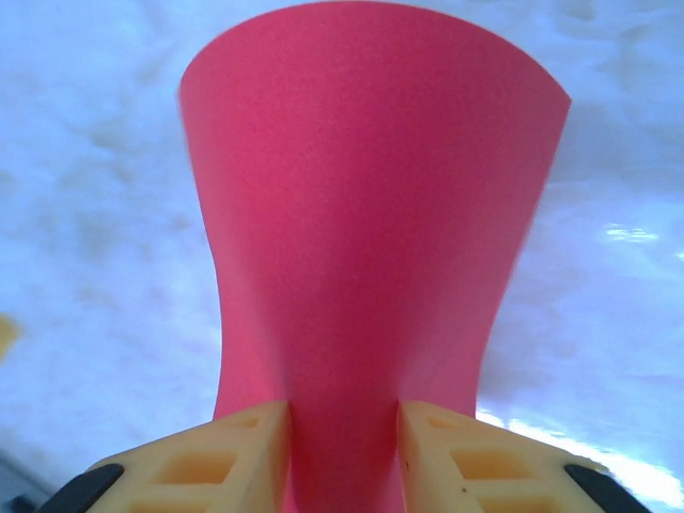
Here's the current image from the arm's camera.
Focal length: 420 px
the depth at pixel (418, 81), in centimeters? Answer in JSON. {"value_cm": 8.5}
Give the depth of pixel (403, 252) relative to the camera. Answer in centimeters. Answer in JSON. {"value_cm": 9.1}
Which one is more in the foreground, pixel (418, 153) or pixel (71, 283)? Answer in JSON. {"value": "pixel (418, 153)"}
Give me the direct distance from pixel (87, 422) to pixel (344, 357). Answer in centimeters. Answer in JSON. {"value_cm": 33.4}
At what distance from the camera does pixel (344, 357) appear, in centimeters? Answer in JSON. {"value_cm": 9.1}
